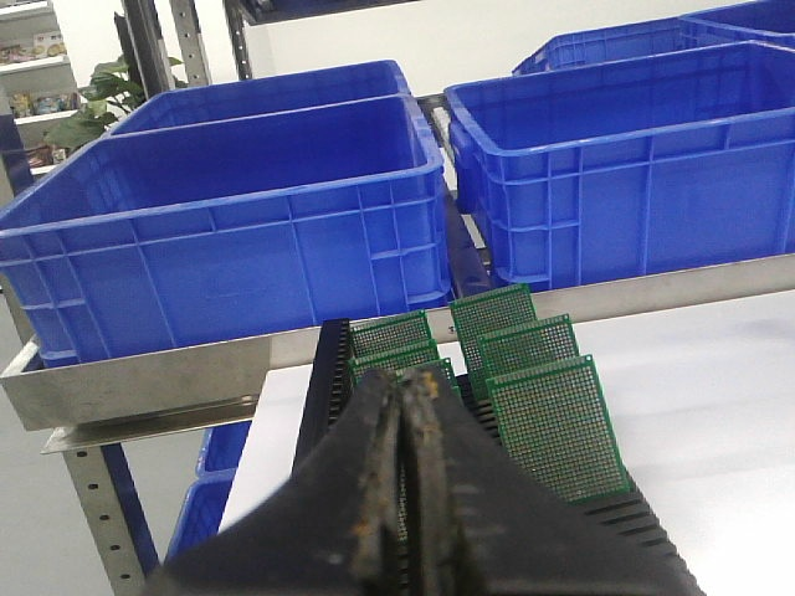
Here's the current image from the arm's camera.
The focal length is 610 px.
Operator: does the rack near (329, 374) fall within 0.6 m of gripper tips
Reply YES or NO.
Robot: YES
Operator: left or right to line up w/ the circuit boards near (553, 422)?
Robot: right
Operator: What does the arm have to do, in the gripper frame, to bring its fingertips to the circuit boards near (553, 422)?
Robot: right: 0.088 m, down: 0.122 m, forward: 0.187 m
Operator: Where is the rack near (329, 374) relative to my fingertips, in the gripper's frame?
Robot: left: 0.041 m, down: 0.132 m, forward: 0.257 m
